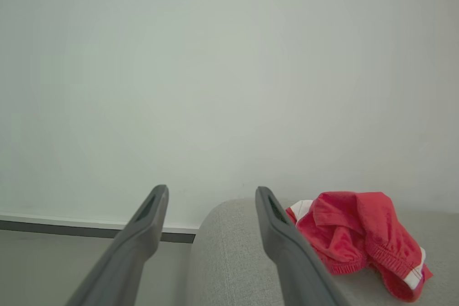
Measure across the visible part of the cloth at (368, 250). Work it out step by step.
Physical size ≈ 15.0 cm
Opposite edges: (329, 192), (402, 300)
Size in pixels = √((402 - 329)² + (300 - 192)²) = 130 px
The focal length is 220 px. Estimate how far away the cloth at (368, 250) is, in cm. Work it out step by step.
Depth = focal length × physical size / size in pixels = 220 × 15.0 / 130 = 25.4 cm
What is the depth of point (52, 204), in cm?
70.6
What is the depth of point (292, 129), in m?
0.654
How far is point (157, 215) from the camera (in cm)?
9.0
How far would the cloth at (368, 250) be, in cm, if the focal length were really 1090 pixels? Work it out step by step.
Depth = focal length × physical size / size in pixels = 1090 × 15.0 / 130 = 125.8 cm
